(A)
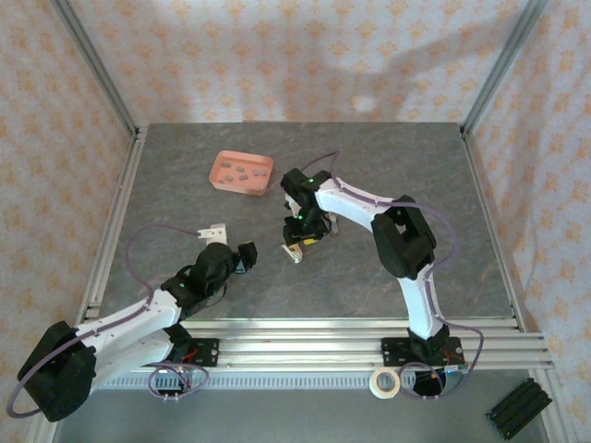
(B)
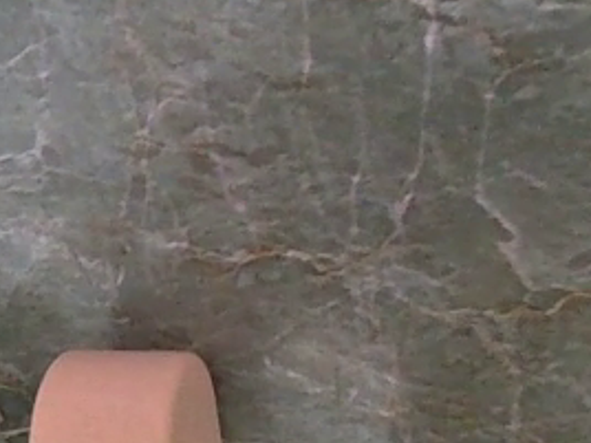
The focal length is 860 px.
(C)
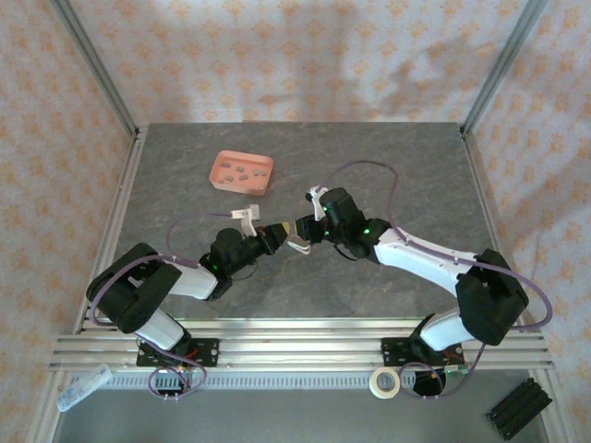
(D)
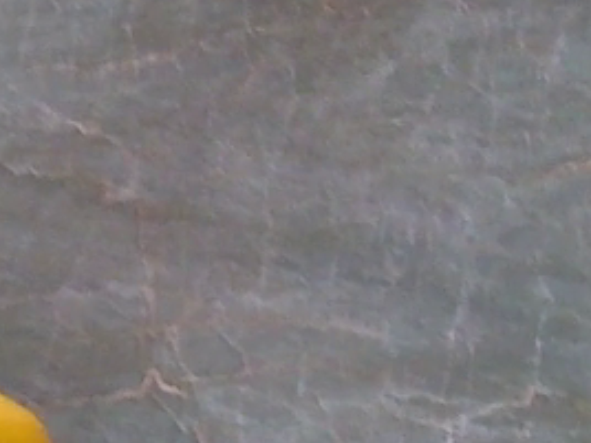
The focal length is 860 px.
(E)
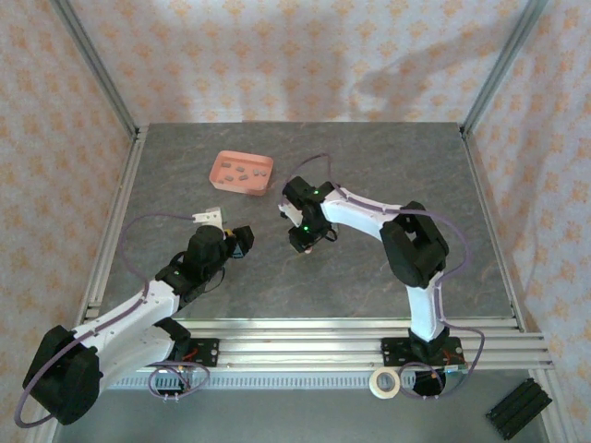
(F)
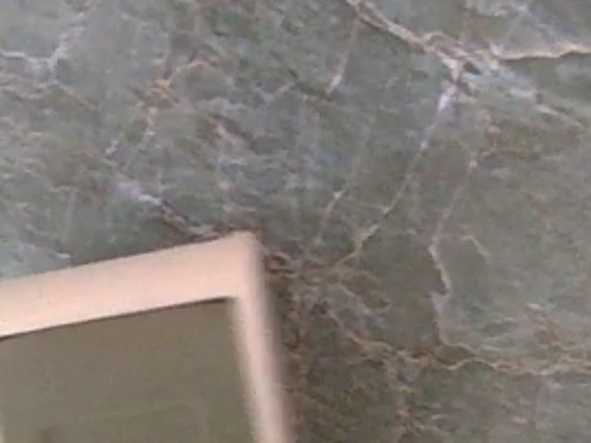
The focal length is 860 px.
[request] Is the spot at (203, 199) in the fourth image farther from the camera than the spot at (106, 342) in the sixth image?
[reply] Yes
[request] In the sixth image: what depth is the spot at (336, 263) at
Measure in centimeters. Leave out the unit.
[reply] 10.4
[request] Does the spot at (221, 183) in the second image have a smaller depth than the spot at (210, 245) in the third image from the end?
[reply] Yes
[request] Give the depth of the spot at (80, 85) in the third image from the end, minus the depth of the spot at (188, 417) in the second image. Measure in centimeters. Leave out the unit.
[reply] 21.8
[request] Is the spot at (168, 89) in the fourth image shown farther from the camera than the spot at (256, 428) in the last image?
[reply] Yes
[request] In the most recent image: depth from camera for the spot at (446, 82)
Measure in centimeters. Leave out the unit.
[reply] 10.1
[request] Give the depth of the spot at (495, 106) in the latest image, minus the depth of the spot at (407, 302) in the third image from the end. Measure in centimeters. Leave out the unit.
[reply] -14.1
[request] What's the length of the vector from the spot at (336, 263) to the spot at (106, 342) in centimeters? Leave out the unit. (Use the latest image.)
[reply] 3.6
